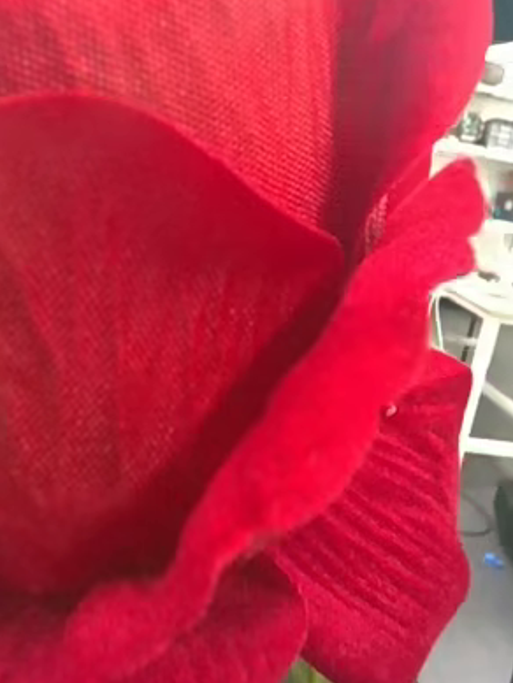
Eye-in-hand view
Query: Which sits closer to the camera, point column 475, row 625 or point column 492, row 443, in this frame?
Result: Pretty sure it's point column 475, row 625.
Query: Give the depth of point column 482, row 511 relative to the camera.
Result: Depth: 2.62 m.
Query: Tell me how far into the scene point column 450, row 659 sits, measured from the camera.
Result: I'd estimate 1.87 m.
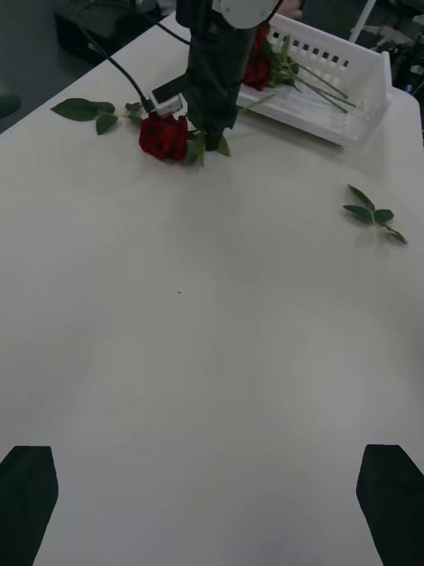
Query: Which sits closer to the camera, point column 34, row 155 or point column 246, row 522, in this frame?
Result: Pretty sure it's point column 246, row 522.
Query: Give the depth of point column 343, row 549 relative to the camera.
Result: Depth: 0.32 m.
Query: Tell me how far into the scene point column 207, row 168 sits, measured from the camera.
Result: I'd estimate 0.59 m.
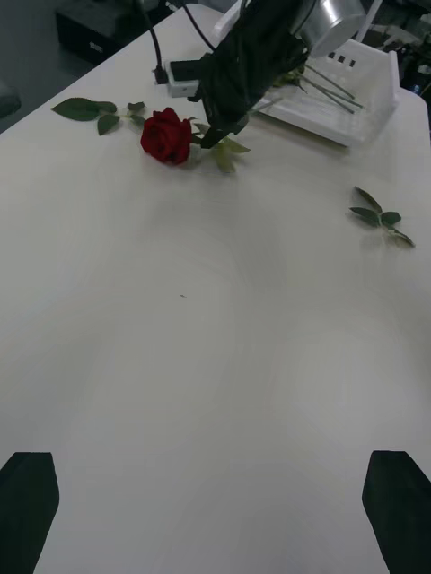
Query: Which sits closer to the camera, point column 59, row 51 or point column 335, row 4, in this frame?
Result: Pretty sure it's point column 335, row 4.
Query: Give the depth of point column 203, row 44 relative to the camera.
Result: Depth: 0.85 m.
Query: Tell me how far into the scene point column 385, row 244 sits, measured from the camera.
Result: I'd estimate 0.58 m.
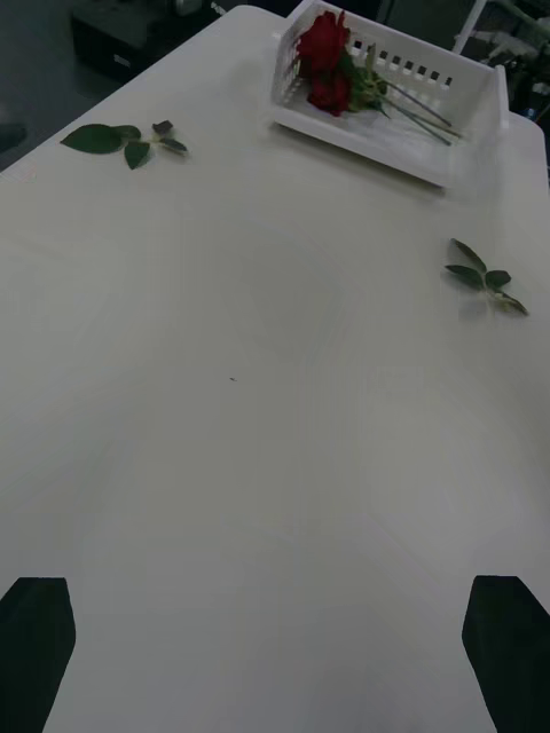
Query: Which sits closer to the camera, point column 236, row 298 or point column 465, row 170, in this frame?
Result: Pretty sure it's point column 236, row 298.
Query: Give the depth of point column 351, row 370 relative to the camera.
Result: Depth: 0.48 m.
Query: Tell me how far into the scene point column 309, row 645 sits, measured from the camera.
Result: I'd estimate 0.33 m.
